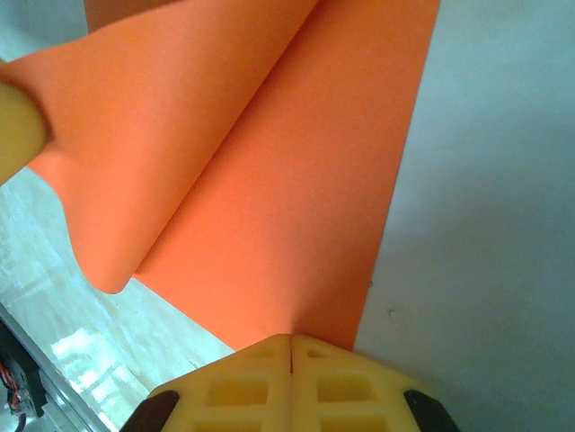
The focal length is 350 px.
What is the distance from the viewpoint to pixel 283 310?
91 millimetres

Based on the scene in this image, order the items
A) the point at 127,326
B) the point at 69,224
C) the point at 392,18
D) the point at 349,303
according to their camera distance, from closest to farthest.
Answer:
the point at 392,18 < the point at 349,303 < the point at 69,224 < the point at 127,326

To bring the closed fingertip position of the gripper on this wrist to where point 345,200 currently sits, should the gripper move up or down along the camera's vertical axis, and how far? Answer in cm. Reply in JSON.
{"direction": "up", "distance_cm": 3.9}

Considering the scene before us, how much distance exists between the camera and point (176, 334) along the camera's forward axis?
132 millimetres

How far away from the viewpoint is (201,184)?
0.306 feet

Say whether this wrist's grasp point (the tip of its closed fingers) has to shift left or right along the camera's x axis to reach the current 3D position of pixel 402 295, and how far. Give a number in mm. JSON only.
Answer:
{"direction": "right", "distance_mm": 22}

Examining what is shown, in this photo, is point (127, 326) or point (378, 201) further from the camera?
point (127, 326)

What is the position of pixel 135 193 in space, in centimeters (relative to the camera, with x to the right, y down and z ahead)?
(-3.6, -0.6, 8.4)

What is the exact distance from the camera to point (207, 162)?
8.4cm

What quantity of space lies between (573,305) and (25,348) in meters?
0.403

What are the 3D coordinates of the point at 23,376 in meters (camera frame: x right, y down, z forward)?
(-0.239, 0.142, 0.317)

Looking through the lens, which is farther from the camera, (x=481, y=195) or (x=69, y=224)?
(x=69, y=224)

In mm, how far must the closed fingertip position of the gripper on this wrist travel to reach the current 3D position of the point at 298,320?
11

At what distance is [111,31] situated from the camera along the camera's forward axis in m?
0.063

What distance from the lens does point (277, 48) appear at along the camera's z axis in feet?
0.204

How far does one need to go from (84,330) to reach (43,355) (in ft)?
0.431

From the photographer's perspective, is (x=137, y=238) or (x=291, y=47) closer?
(x=291, y=47)

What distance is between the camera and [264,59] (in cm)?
6.3

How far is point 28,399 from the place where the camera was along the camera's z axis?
1.101 ft

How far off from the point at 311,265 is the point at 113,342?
0.141 m

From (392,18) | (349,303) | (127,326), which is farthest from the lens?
(127,326)

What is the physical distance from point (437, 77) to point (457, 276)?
0.111 ft

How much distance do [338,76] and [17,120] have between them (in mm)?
69

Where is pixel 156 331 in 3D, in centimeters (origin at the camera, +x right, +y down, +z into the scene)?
(-5.2, 4.5, 14.1)

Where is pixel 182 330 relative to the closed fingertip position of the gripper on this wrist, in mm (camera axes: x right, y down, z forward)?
(-39, 5, 35)

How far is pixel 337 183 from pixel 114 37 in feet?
0.160

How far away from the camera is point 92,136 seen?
7.8cm
